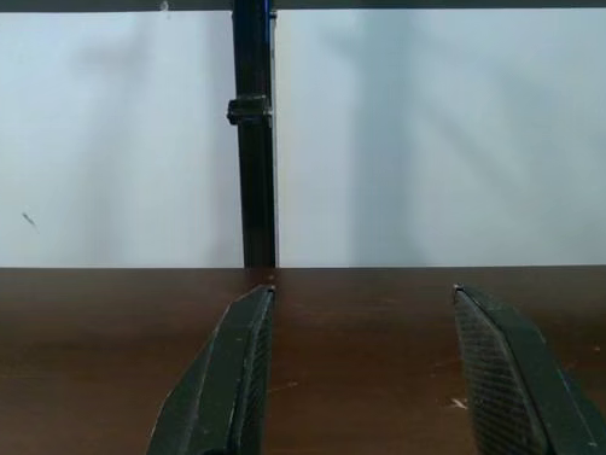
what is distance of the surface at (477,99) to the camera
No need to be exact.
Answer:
Along the camera's viewing axis, the surface at (477,99) is 33 in out.
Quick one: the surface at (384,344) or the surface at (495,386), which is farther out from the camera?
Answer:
In terms of distance to the camera, between the surface at (495,386) and the surface at (384,344) the larger belongs to the surface at (384,344).
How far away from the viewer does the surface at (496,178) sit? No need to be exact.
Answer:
The surface at (496,178) sits 34 in from the camera.
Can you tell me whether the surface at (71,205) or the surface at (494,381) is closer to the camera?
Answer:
In the comparison between the surface at (71,205) and the surface at (494,381), the closer to the camera is the surface at (494,381).
